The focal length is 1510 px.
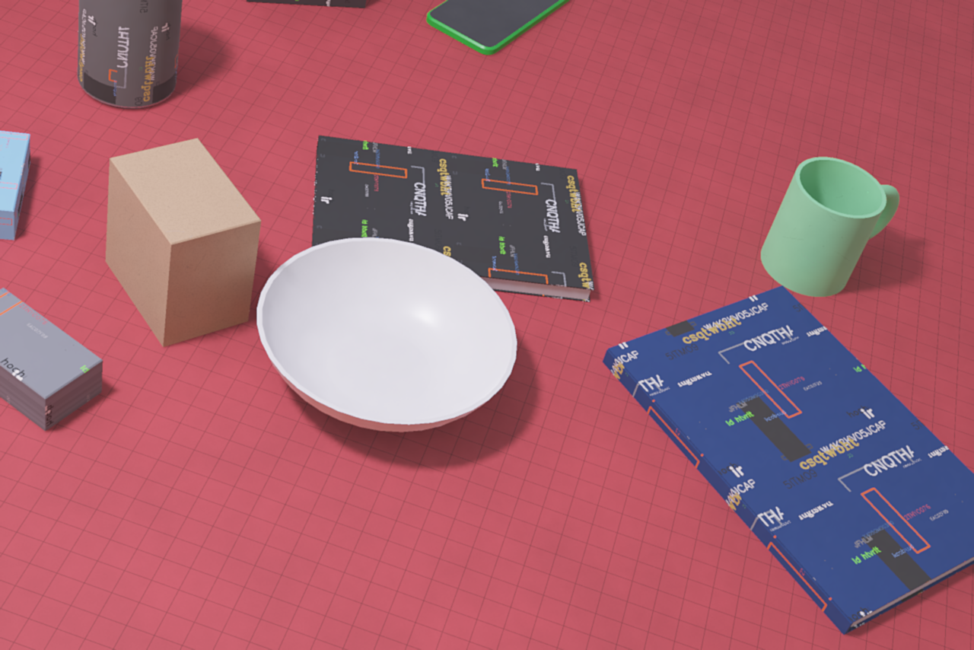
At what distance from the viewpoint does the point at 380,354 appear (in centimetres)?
100.5

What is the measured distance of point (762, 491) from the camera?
974mm

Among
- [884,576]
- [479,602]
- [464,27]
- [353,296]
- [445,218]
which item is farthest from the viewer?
[464,27]

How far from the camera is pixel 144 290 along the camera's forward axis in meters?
0.97

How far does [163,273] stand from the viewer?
938 mm

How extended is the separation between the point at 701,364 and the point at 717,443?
72mm

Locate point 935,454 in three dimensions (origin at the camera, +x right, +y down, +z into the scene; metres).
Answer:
(0.307, 0.088, 1.032)

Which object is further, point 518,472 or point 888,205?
point 888,205

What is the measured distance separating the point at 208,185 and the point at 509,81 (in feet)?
1.27

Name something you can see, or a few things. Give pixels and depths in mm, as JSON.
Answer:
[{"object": "box", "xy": [181, 240], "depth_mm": 918}]

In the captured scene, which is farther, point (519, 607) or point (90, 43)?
point (90, 43)

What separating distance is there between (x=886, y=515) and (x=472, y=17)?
22.87 inches

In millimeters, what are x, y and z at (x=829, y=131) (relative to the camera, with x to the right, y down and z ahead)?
(298, -169, 1316)

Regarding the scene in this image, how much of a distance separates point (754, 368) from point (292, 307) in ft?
1.06

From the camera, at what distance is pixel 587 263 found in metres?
1.10

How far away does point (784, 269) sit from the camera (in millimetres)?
1143

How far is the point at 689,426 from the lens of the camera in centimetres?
100.3

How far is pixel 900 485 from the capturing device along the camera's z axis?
100.3 cm
